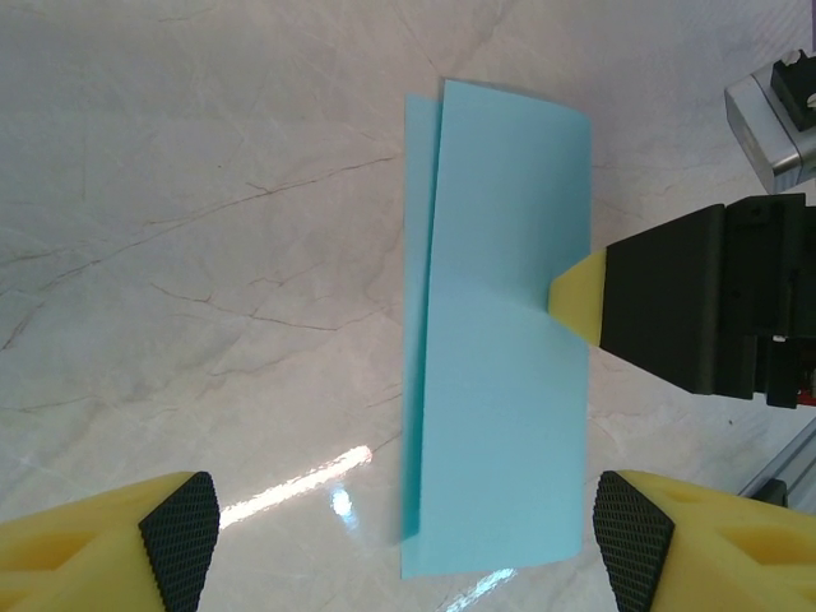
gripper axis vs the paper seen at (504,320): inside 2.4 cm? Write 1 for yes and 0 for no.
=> 0
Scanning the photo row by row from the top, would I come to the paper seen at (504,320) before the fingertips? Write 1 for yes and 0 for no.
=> 1
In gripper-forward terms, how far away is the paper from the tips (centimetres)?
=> 13.3
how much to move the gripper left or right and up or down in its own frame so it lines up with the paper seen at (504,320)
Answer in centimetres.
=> right 4.6 and down 3.2
